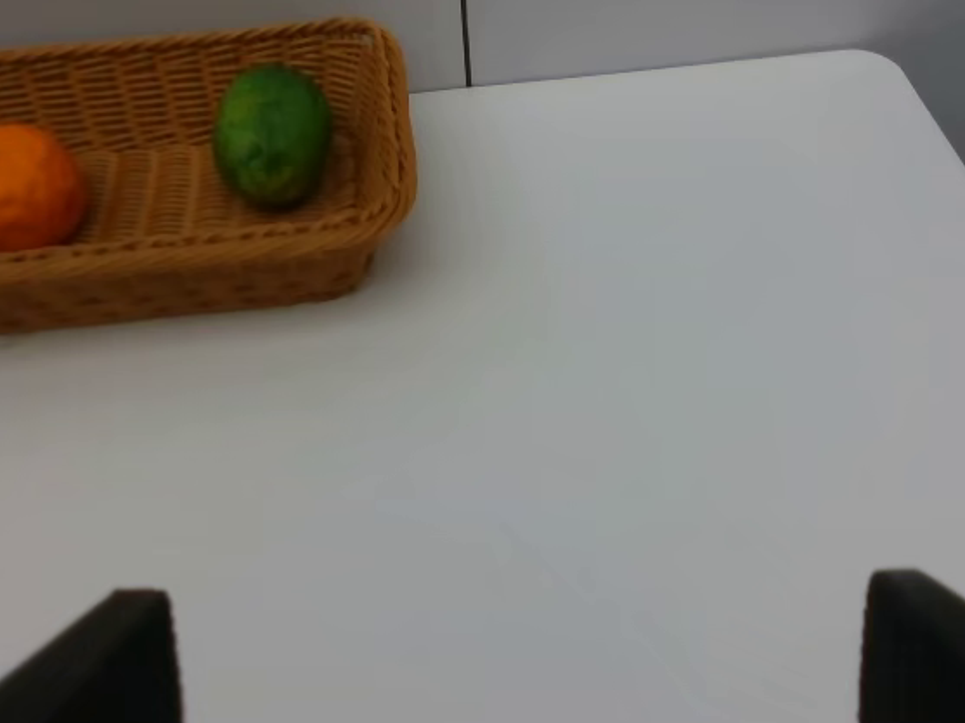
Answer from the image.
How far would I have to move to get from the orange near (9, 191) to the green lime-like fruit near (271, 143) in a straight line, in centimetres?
Straight line: 11.9 centimetres.

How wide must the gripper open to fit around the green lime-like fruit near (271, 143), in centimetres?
Roughly 5.3 centimetres.

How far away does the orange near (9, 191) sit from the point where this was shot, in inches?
It's about 18.9 inches away.

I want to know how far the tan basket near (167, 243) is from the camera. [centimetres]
I'd estimate 44.8 centimetres.

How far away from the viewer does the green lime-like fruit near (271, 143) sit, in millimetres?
Estimated at 489 millimetres.

